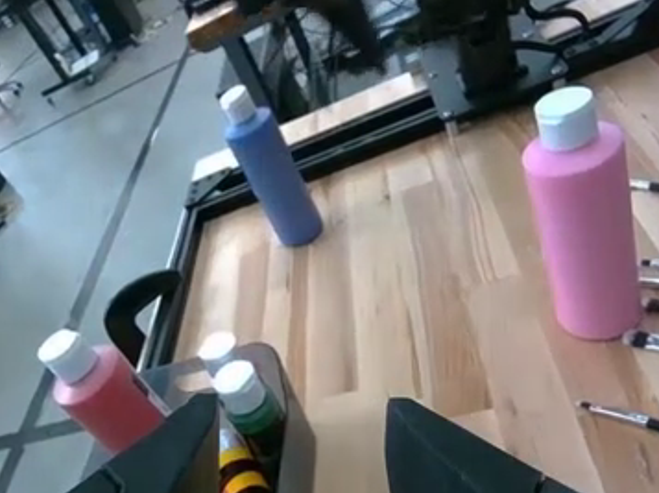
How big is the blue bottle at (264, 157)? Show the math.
Physical span ≈ 16.8 cm
Endpoints: (230, 89), (307, 242)
Apparent span = √((307 - 230)² + (242 - 89)²) = 171 px
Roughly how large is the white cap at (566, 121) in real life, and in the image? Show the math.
Physical span ≈ 3.1 cm
Endpoints: (561, 89), (571, 148)
Apparent span = √((571 - 561)² + (148 - 89)²) = 60 px
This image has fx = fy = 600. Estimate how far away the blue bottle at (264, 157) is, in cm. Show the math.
Distance from the camera = focal length · physical span / apparent span = 600 · 16.8 / 171 = 58.9 cm
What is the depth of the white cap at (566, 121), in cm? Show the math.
Distance from the camera = focal length · physical span / apparent span = 600 · 3.1 / 60 = 31.0 cm
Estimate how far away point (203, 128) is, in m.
3.519
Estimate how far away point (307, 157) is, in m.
0.727
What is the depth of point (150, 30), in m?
5.895
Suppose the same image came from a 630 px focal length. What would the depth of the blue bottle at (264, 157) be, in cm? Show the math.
Distance from the camera = focal length · physical span / apparent span = 630 · 16.8 / 171 = 61.9 cm
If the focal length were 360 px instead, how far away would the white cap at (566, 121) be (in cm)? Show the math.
Distance from the camera = focal length · physical span / apparent span = 360 · 3.1 / 60 = 18.6 cm
